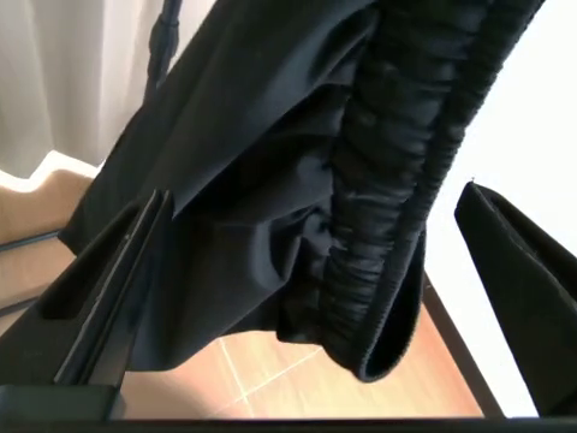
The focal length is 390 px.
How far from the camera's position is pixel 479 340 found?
1422 millimetres

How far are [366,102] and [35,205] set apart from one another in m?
1.203

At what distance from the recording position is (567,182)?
106.7 centimetres

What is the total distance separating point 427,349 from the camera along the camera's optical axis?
147.8 cm

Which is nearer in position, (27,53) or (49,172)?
(27,53)

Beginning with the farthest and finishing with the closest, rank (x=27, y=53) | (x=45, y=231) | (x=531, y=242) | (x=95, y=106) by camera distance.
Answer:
(x=45, y=231)
(x=95, y=106)
(x=27, y=53)
(x=531, y=242)

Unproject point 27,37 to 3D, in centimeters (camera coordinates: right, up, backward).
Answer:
(-48.5, 33.1, -71.9)

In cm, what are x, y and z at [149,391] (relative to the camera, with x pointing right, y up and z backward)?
(-36.4, -45.8, -102.5)

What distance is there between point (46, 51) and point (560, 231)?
4.398 ft

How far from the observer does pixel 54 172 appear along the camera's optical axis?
1157mm

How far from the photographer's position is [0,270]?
98.8 centimetres

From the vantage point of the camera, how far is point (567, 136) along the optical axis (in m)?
1.045

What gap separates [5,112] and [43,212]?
37.3 centimetres

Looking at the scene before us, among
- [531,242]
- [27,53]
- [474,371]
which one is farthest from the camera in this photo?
[474,371]

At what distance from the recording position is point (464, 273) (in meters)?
1.401

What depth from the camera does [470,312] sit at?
1419mm

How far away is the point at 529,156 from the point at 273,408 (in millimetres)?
1037

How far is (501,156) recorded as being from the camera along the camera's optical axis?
1.195m

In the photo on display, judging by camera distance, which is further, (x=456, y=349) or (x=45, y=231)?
(x=456, y=349)

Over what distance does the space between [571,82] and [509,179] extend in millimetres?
302

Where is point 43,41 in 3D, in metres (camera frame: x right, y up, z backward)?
(-0.474, 0.339, -0.753)

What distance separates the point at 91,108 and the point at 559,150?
1209 millimetres
